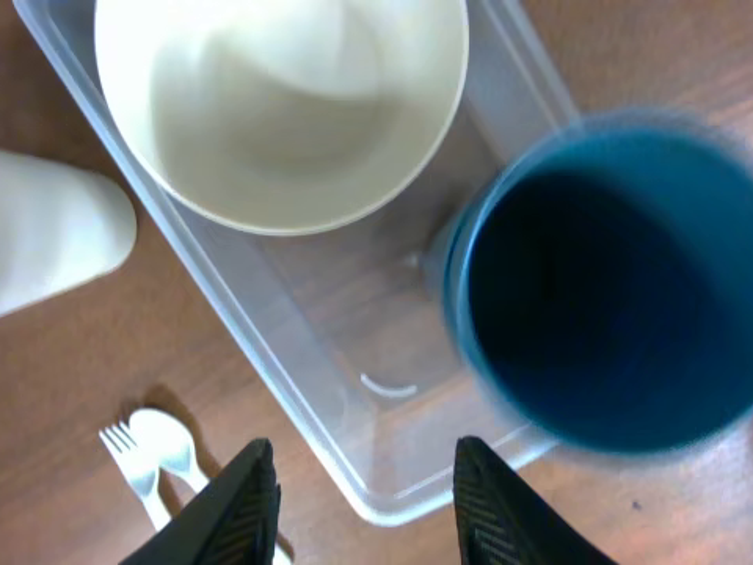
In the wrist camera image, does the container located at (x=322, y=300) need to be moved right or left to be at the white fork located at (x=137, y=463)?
left
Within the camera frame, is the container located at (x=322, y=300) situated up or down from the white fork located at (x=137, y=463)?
up
